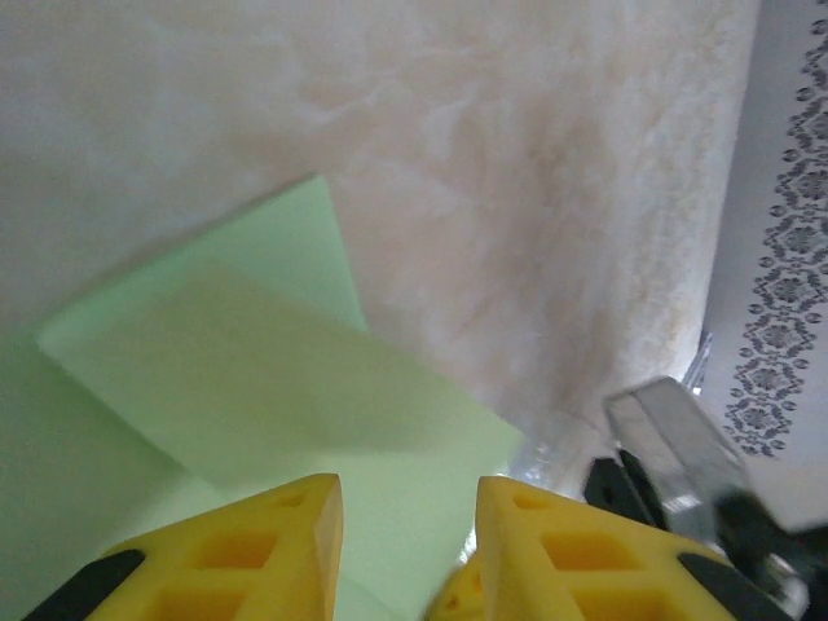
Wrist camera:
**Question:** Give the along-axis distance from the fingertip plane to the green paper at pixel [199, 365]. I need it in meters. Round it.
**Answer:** 0.01 m.

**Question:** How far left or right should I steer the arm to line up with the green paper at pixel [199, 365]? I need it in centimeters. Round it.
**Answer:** 4 cm left.

